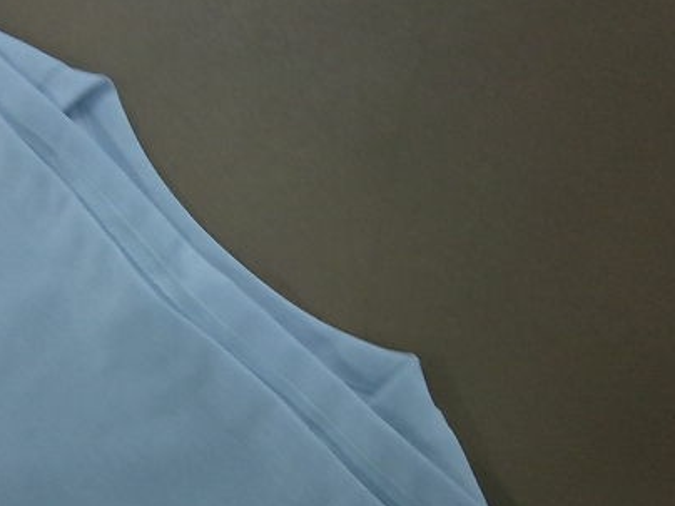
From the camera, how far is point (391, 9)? 0.291 meters
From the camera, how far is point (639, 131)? 0.268 meters
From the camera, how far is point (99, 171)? 0.288 meters
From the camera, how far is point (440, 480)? 0.244 meters
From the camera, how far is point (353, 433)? 0.250 meters
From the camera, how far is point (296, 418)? 0.254 meters
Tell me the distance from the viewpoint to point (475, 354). 0.254 meters
